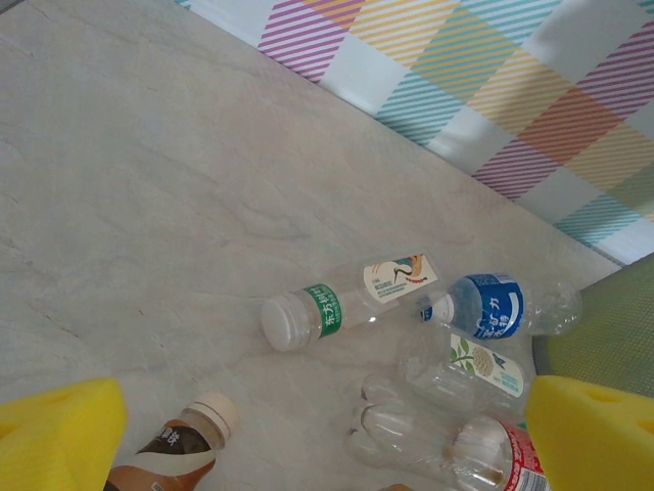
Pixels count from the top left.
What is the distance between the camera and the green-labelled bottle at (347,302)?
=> Along the camera's viewing axis, the green-labelled bottle at (347,302) is 30.3 cm out.
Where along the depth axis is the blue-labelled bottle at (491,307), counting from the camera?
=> Looking through the camera, the blue-labelled bottle at (491,307) is about 37.0 cm away.
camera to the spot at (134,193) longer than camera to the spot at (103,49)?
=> no
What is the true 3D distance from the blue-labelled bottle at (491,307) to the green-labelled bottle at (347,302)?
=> The blue-labelled bottle at (491,307) and the green-labelled bottle at (347,302) sit about 15.3 cm from each other.
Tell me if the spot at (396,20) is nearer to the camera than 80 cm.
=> yes
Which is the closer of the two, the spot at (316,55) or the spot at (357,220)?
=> Between the spot at (357,220) and the spot at (316,55), the nearer to the camera turns out to be the spot at (357,220).
